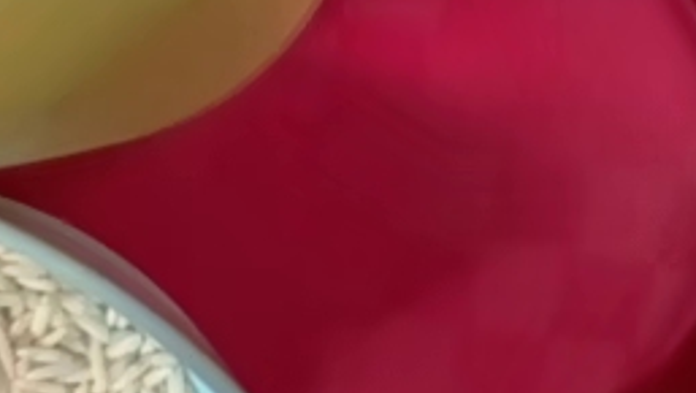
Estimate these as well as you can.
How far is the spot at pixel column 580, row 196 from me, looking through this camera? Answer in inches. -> ~4.8in
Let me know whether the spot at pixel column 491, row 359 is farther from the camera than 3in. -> Yes
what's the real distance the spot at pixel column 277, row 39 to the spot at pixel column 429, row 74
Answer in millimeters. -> ~21mm
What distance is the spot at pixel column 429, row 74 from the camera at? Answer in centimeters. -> ~11.7cm
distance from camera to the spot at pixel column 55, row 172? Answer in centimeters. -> ~11.3cm
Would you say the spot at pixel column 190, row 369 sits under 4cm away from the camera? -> No
